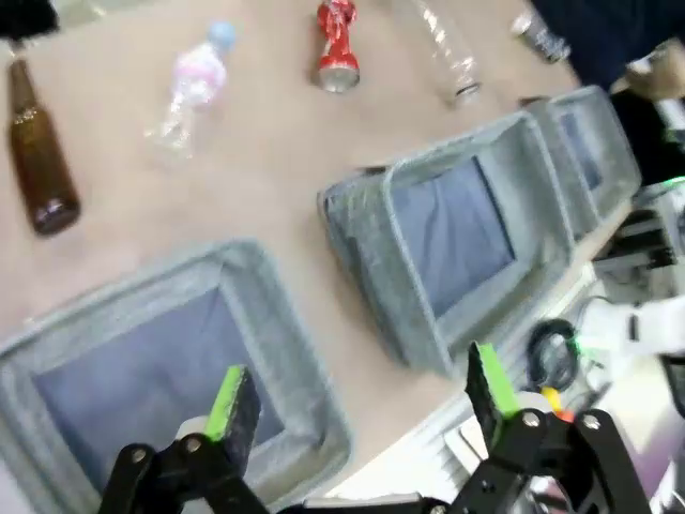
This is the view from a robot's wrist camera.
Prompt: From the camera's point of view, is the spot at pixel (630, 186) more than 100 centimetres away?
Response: No.

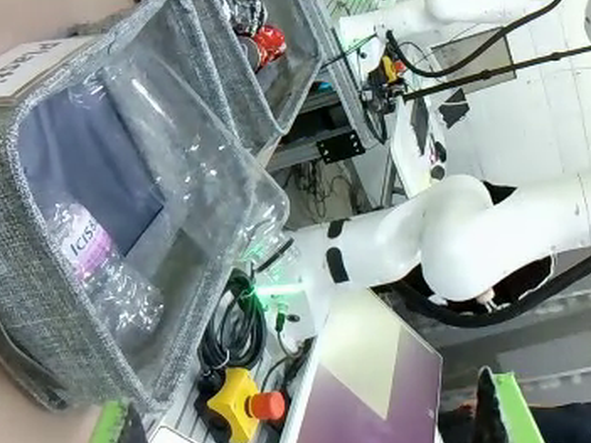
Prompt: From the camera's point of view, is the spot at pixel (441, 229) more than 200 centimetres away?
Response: No.

